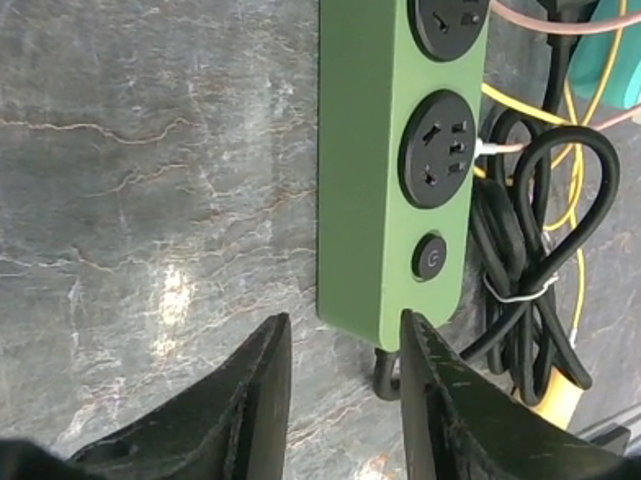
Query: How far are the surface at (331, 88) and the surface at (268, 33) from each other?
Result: 24 mm
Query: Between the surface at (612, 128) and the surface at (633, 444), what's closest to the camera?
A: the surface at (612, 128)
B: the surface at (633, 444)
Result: A
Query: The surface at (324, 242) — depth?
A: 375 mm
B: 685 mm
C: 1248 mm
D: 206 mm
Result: D
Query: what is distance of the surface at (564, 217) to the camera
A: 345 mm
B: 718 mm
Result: A
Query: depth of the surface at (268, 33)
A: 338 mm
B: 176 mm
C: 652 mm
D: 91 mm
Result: B
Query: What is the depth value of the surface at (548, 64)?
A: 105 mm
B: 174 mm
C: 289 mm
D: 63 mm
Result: C
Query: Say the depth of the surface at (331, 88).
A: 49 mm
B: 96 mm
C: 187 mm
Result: C
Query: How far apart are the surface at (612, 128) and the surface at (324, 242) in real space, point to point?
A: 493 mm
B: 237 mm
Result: B
